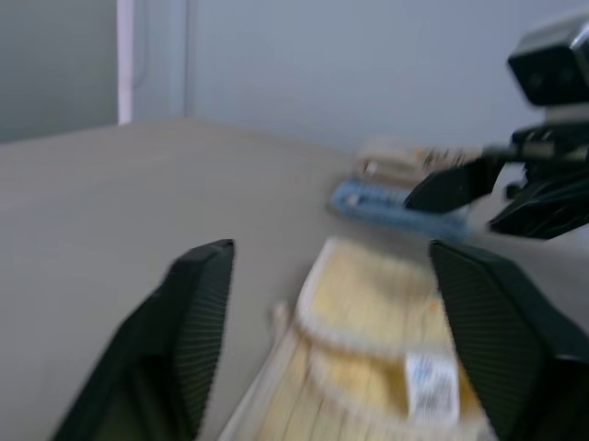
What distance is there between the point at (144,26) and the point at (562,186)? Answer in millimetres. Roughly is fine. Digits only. 964
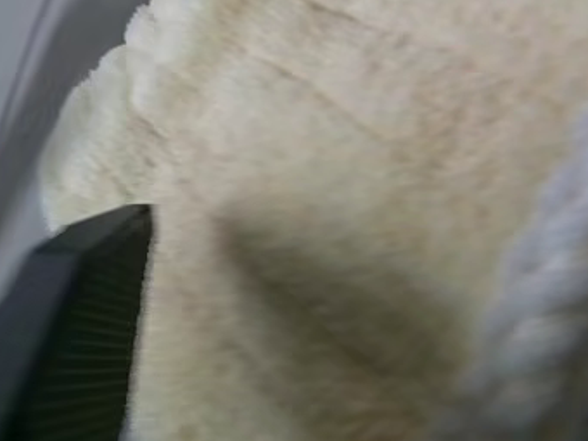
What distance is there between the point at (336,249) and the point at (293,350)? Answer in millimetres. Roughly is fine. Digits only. 15
